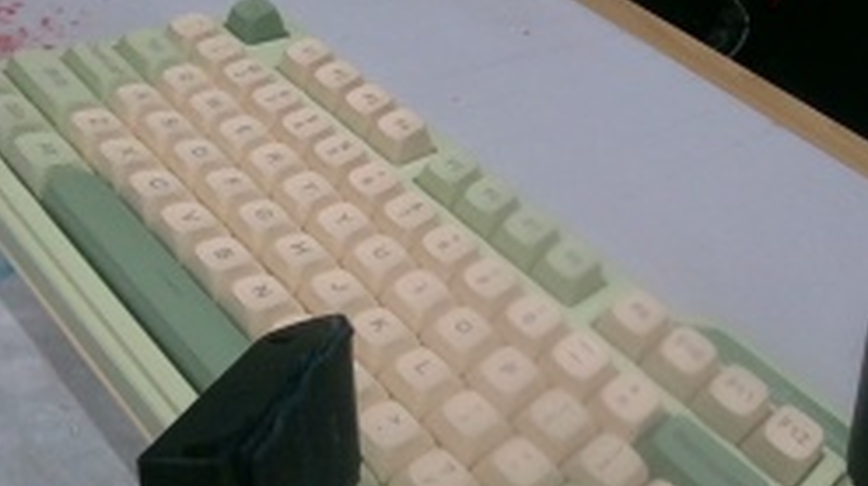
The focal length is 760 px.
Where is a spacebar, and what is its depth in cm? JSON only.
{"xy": [204, 344], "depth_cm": 19.5}
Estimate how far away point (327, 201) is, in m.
0.246
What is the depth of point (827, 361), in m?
0.301
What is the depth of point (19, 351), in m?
0.213
